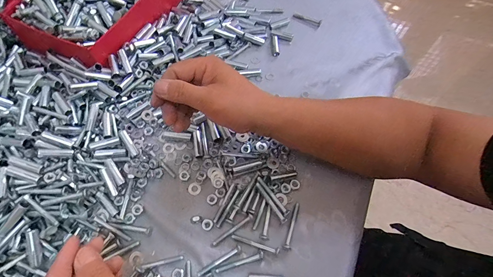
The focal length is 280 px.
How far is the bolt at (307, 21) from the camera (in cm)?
51.3
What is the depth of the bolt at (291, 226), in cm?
32.9
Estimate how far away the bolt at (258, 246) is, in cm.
32.0
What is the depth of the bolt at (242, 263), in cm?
31.1
